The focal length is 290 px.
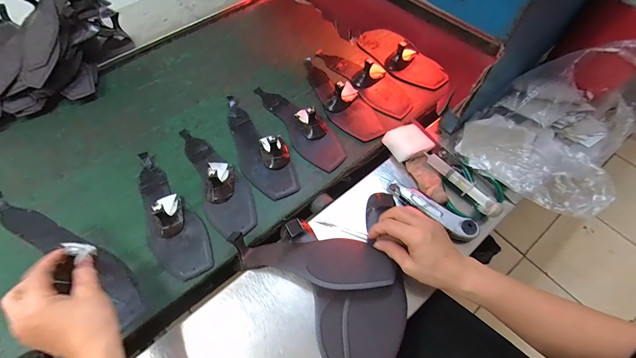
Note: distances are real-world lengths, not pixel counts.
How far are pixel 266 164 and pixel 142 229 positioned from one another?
233 millimetres

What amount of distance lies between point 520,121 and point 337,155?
0.327 m

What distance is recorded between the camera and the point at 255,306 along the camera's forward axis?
408mm

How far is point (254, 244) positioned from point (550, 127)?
54.5 cm

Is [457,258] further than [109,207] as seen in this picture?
No

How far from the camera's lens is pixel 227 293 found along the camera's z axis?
42.4 centimetres

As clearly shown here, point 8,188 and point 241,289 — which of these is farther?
point 8,188

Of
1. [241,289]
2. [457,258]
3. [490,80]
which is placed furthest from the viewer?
[490,80]

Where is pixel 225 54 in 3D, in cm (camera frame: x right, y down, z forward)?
(-22.8, -30.5, 71.2)

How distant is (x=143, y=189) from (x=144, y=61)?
0.363m

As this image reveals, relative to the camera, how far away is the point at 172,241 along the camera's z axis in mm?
472

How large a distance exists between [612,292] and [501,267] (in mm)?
513

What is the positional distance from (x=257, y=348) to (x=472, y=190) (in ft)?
1.288

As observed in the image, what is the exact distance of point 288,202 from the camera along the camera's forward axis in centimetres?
50.5

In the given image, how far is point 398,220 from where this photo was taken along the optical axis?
0.406m

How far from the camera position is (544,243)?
4.591 ft

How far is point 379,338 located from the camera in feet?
1.261

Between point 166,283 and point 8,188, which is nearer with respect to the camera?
point 166,283

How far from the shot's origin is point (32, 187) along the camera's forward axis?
53.1cm

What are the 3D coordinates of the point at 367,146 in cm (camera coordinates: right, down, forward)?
(9.6, -6.3, 56.2)

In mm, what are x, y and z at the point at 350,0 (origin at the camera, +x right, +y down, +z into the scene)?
(59, -324, 529)

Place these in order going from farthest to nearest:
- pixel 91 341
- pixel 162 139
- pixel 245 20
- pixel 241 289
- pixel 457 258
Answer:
pixel 245 20 → pixel 162 139 → pixel 241 289 → pixel 457 258 → pixel 91 341

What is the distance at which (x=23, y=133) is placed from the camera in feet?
1.957
